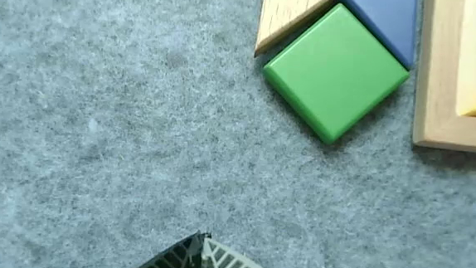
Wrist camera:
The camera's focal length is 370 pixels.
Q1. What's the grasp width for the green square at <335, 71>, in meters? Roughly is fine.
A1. 0.04 m

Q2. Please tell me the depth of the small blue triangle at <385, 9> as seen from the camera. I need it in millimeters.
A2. 128 mm

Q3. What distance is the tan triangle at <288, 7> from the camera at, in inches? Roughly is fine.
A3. 5 in

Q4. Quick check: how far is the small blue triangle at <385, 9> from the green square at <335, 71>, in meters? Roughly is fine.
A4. 0.03 m

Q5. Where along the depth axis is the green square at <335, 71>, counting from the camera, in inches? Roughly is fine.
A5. 5 in

